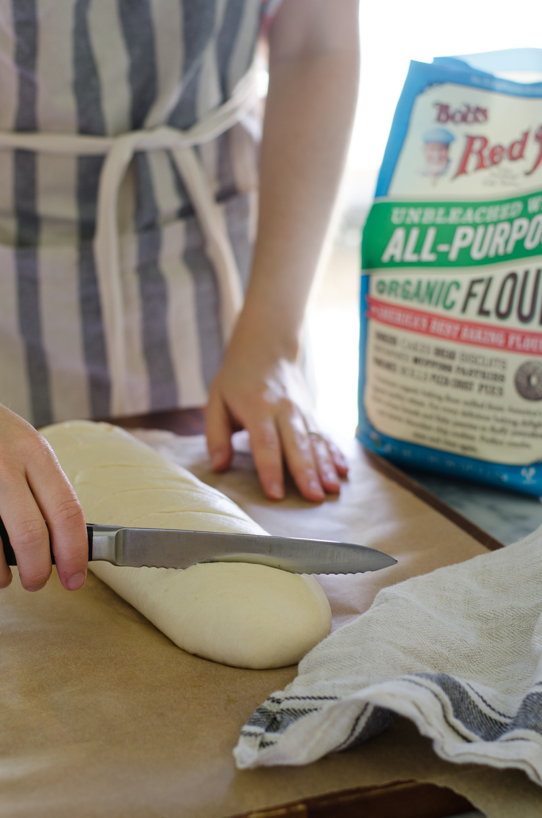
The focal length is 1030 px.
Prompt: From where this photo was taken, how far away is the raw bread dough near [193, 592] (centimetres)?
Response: 68.2 centimetres

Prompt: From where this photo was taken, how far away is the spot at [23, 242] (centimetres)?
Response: 101.8 centimetres

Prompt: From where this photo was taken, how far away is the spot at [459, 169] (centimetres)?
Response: 86.2 centimetres

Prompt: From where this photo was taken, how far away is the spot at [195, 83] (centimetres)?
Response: 102.0 centimetres

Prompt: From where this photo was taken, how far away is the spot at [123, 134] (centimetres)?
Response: 100.6 centimetres

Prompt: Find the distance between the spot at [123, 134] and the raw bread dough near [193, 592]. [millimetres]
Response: 516 millimetres

